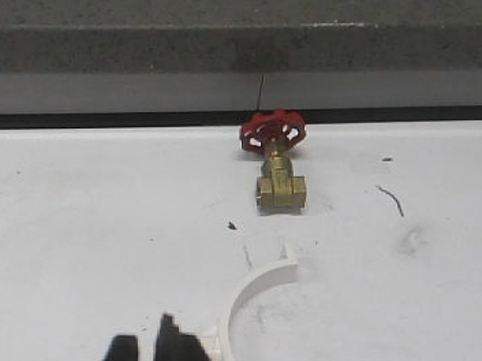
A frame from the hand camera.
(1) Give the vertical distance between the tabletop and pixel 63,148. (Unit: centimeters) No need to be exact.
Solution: Its height is 0 centimeters.
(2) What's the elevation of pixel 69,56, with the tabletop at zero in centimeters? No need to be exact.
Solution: It's 7 centimeters up.
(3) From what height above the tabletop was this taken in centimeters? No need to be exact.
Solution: It's 36 centimeters up.
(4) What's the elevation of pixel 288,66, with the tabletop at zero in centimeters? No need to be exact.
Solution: It's 6 centimeters up.
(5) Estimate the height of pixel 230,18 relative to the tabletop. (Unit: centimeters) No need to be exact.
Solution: Its height is 9 centimeters.
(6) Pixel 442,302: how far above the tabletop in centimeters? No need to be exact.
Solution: It's 0 centimeters up.
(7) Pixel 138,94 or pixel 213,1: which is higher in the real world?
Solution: Pixel 213,1 is higher.
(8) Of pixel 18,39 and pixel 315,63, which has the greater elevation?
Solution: Pixel 18,39 is higher.
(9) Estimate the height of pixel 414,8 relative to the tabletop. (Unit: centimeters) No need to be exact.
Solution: It's 9 centimeters up.
